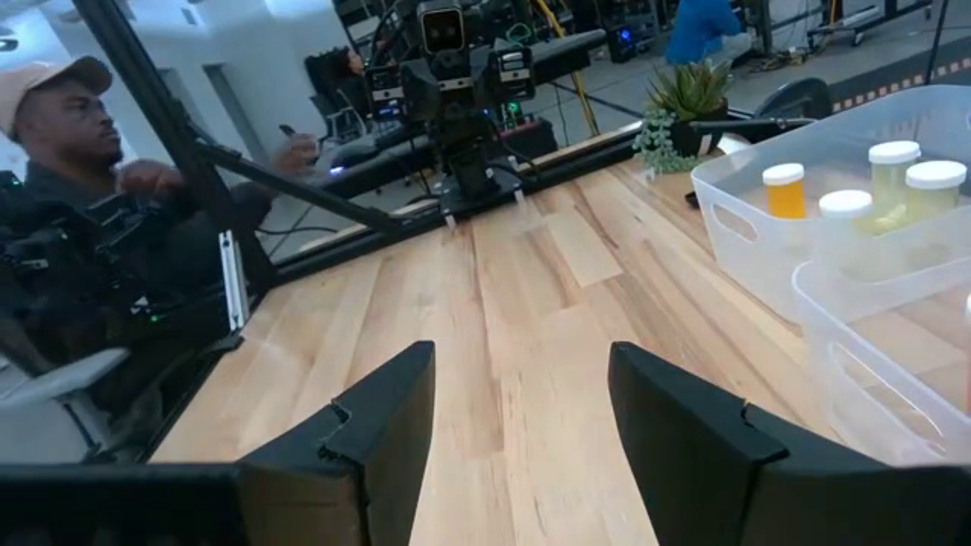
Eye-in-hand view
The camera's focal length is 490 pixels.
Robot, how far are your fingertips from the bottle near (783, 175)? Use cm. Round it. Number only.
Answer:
34
